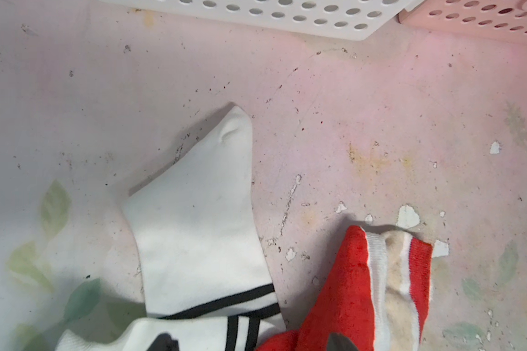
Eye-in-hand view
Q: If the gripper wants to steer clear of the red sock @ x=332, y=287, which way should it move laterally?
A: Left.
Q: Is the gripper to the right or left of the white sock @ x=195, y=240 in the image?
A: Right.
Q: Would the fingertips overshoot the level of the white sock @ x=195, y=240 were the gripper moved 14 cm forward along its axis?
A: Yes.
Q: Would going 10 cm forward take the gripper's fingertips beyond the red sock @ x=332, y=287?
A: Yes.
